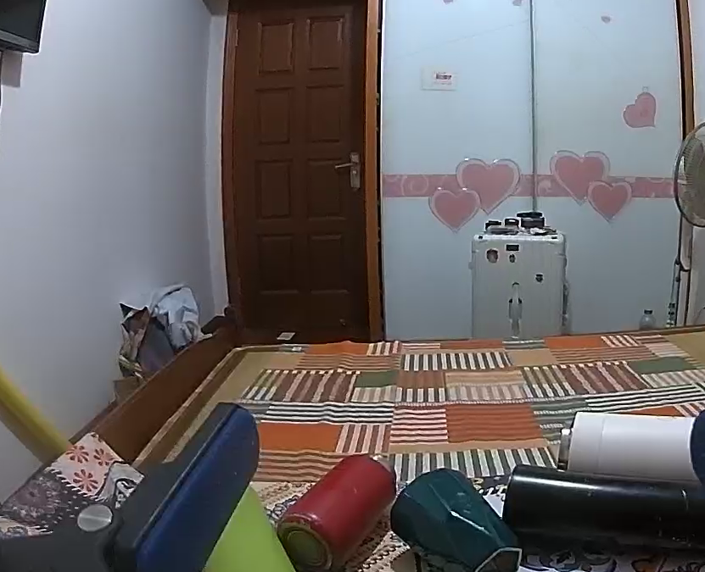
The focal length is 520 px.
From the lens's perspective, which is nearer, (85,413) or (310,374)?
(310,374)

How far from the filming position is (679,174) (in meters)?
1.62

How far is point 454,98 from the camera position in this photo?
2.20m

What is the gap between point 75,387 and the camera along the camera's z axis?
5.324 feet

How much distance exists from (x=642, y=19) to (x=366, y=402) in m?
2.20

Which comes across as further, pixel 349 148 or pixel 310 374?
pixel 349 148

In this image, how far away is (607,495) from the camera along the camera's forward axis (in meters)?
0.33

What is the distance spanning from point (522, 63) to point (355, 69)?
3.343 ft

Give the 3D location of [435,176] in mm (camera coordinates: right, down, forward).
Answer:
(365, -490, 2282)

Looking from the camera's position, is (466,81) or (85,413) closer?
(85,413)

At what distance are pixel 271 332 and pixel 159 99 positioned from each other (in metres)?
1.47

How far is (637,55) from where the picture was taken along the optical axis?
203.2 centimetres

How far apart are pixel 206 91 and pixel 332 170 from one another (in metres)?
0.93

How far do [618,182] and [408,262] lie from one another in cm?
105.6

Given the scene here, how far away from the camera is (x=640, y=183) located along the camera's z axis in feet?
7.06

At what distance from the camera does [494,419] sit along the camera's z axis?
3.329 ft

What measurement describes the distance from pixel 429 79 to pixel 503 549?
7.232ft

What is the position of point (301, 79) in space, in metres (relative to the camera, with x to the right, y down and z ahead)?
(-0.331, -1.166, 2.828)

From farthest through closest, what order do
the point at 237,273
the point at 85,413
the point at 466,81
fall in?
the point at 237,273
the point at 466,81
the point at 85,413

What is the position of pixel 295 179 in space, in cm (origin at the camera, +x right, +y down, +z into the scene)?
(-33.7, -60.0, 293.7)

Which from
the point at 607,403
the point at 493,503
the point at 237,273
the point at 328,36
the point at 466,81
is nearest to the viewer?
the point at 493,503

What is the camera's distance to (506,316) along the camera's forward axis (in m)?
1.98

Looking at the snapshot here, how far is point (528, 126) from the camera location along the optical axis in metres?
2.18
